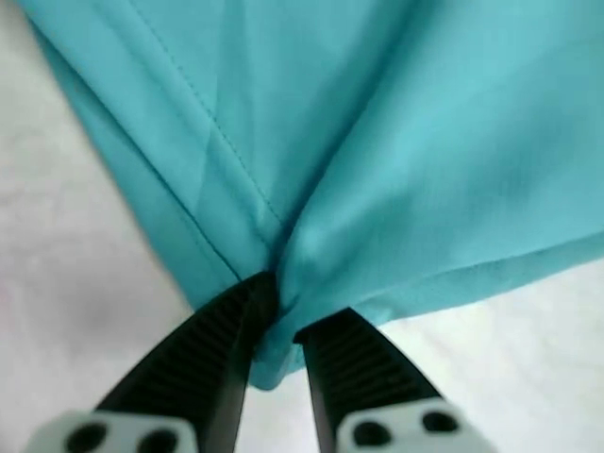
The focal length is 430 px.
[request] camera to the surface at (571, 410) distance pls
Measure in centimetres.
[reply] 13.8
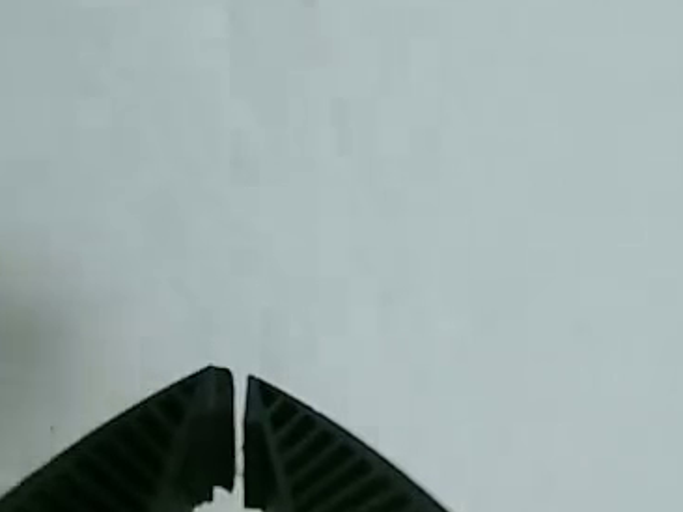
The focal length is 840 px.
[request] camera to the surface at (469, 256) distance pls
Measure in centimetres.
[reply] 18.7
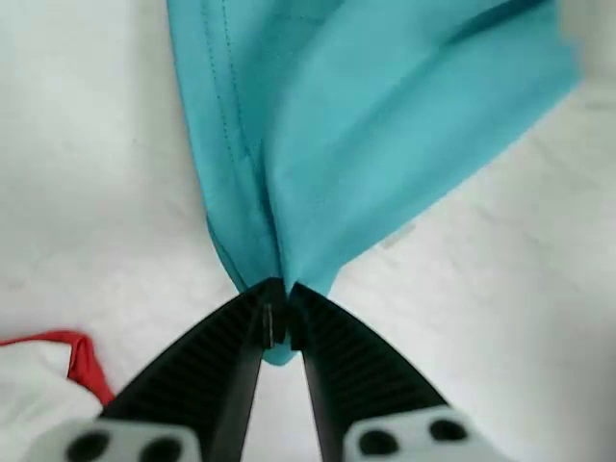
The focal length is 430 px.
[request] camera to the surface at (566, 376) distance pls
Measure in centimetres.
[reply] 23.5
